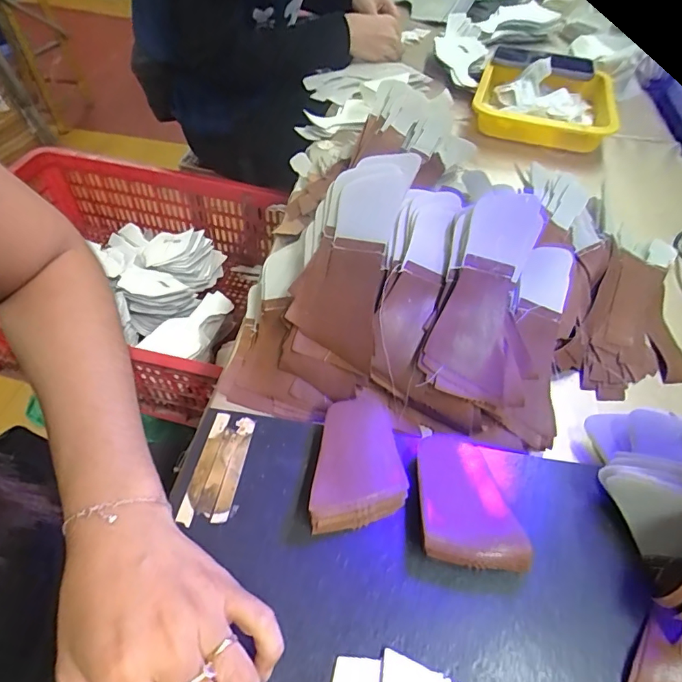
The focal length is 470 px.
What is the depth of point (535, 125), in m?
0.708
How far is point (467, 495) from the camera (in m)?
0.293
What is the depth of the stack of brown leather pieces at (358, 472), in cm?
32.0
